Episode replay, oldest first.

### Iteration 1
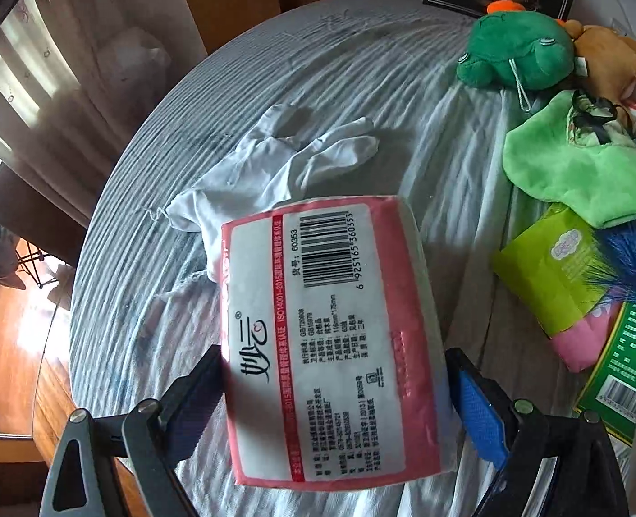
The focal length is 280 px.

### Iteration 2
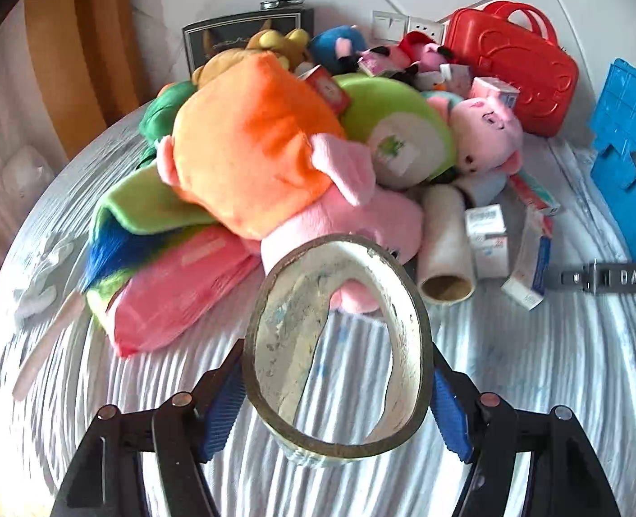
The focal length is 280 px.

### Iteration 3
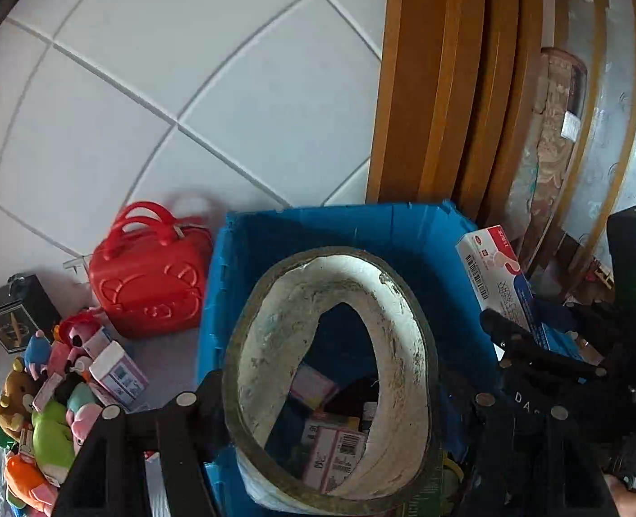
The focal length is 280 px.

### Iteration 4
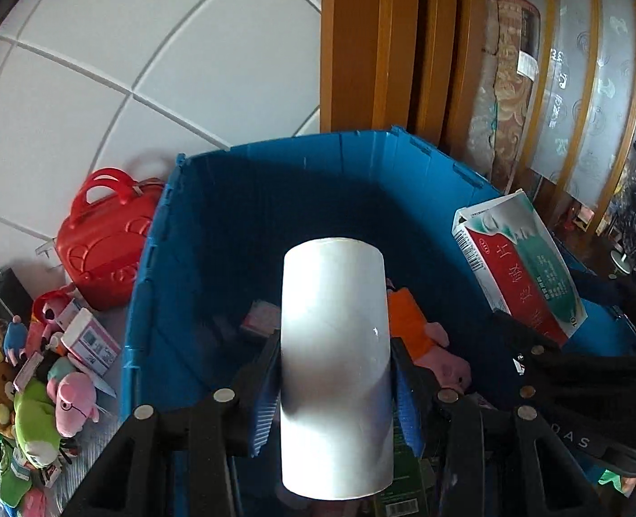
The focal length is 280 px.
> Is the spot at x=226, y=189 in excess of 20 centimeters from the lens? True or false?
True.
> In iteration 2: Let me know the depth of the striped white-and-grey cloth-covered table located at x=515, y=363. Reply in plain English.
Approximately 17.3 centimeters.
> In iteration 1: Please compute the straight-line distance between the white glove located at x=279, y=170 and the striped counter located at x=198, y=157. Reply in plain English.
approx 9.4 centimeters
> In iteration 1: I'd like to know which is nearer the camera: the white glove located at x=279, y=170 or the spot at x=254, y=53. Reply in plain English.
It looks like the white glove located at x=279, y=170 is nearer.
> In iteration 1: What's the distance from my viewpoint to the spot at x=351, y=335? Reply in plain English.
Looks like 8.9 centimeters.
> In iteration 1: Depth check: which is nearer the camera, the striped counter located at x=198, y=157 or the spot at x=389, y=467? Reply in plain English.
The spot at x=389, y=467 is the nearer one.
